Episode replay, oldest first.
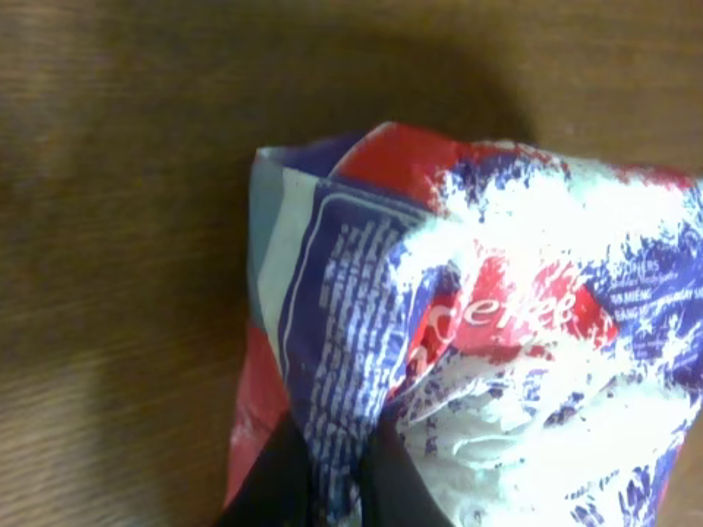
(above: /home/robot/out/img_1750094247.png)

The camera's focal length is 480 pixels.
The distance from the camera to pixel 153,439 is 10.9 cm.
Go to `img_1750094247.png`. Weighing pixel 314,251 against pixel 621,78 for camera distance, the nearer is pixel 314,251.
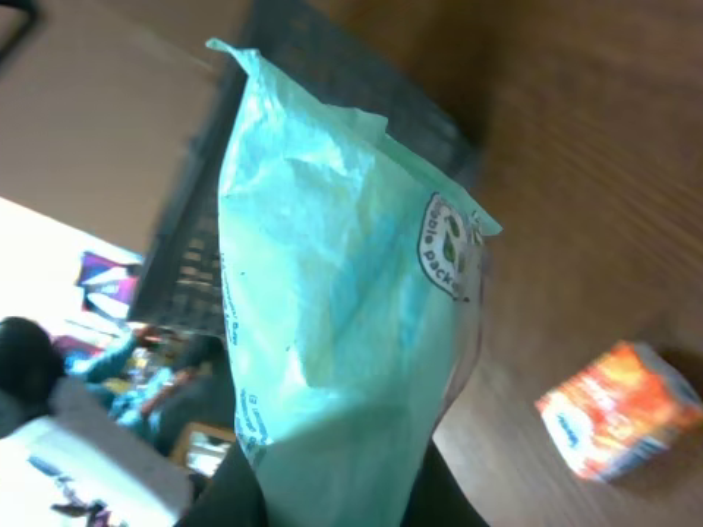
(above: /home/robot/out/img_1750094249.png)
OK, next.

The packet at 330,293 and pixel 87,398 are 45.9 cm apart.
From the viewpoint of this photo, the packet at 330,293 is 6.7 cm away.
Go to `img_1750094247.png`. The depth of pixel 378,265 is 7.2 cm.
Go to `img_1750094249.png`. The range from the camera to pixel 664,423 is 25.8 cm.
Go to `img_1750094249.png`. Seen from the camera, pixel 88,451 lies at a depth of 42.0 cm.
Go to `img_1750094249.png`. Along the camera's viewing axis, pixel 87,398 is 43.4 cm out.
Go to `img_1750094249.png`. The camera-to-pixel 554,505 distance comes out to 31.6 cm.
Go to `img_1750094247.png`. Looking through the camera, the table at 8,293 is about 8.8 cm away.
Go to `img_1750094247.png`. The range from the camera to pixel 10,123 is 8.5 cm.
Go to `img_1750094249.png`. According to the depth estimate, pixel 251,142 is 7.8 cm from the camera.
